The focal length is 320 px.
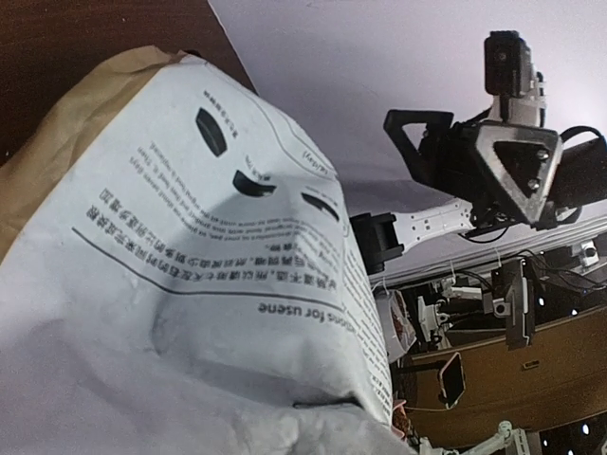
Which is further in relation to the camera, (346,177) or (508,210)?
(346,177)

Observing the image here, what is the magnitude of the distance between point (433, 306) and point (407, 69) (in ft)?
3.432

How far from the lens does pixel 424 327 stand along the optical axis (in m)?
1.262

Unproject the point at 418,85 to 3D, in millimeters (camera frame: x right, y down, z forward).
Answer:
(200, -282, 528)

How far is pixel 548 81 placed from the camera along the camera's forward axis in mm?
451

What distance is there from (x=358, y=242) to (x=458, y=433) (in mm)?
2584

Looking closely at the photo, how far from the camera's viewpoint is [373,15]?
47.5cm

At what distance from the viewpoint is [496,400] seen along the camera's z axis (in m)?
2.084

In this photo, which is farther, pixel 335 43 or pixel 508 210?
pixel 335 43

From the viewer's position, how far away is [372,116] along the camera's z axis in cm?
58.0

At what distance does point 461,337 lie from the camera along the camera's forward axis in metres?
2.890

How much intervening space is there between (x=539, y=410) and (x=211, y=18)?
9.785ft

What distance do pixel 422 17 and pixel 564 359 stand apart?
9.011 ft

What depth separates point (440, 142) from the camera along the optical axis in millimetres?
248

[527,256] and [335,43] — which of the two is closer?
[335,43]

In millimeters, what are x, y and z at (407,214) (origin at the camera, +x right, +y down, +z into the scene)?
(146, -34, 473)

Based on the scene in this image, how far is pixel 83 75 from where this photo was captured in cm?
21.9

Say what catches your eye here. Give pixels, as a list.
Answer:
- bag (191, 285)
